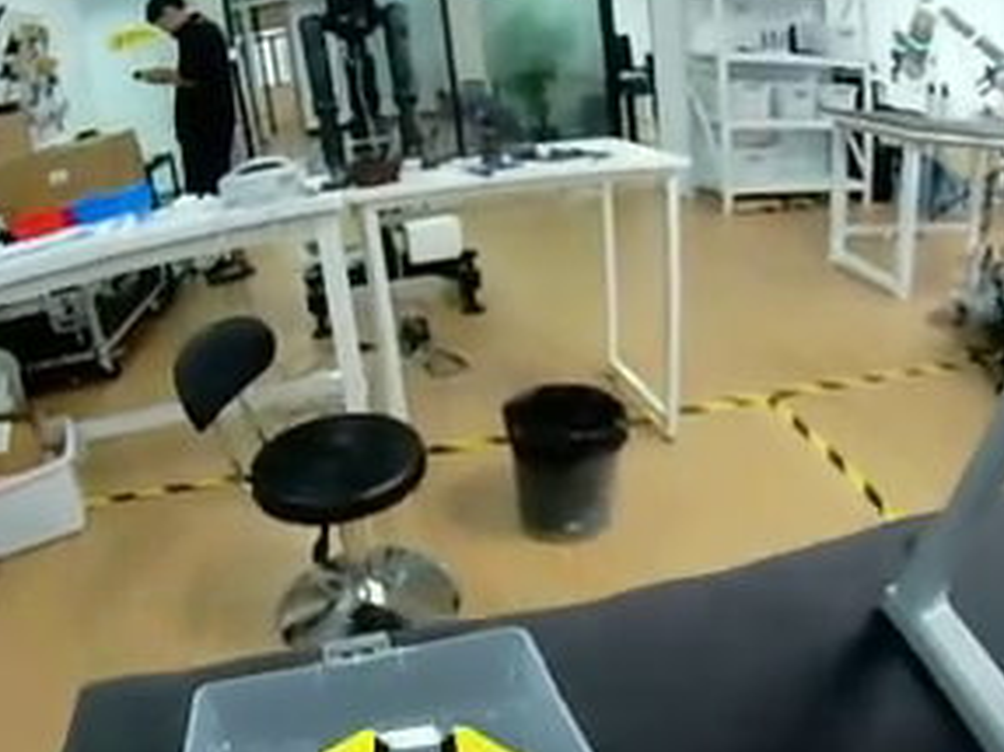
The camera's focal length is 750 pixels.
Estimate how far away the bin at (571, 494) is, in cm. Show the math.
True size: about 33.0 cm
Edge pixels: (566, 386), (566, 536)
Size in pixels = 536 - 386 = 150 px
Depth = focal length * true size / size in pixels = 750 * 33.0 / 150 = 165.0 cm
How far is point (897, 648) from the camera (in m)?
0.281
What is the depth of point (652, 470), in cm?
181.3
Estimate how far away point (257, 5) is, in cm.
469.7
